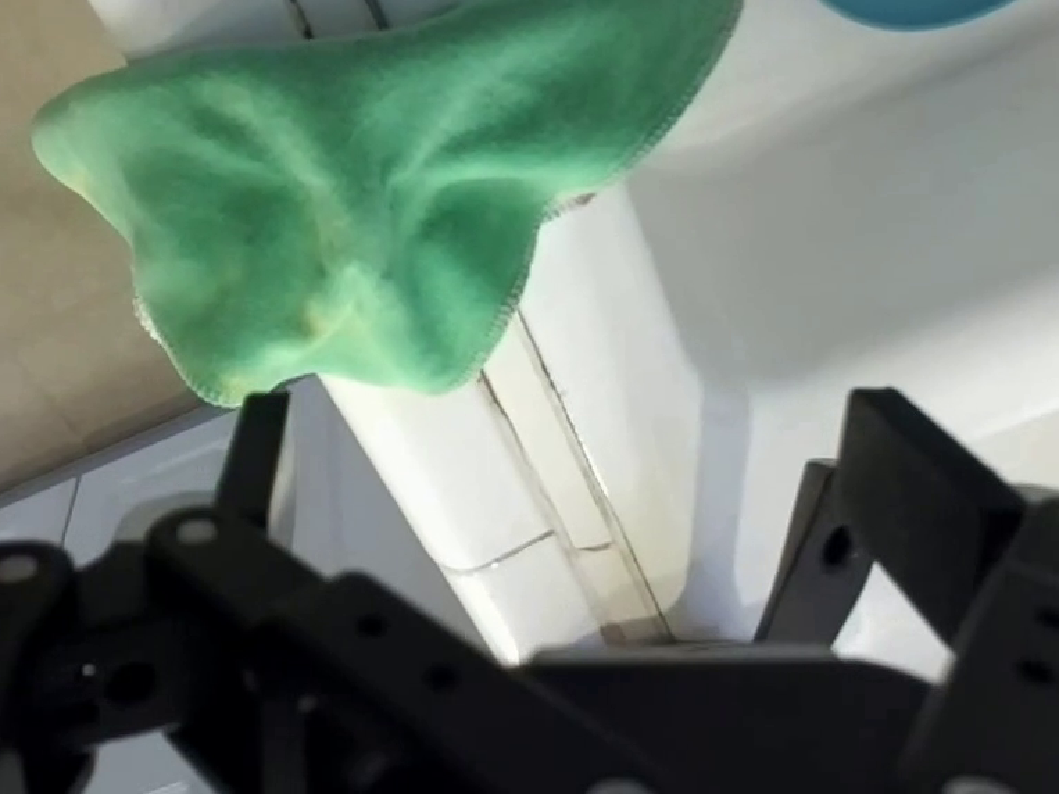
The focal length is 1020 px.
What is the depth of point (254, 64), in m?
0.209
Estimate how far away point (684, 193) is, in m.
0.447
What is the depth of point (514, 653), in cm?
34.6
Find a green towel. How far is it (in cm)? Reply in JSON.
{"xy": [329, 178], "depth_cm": 21.1}
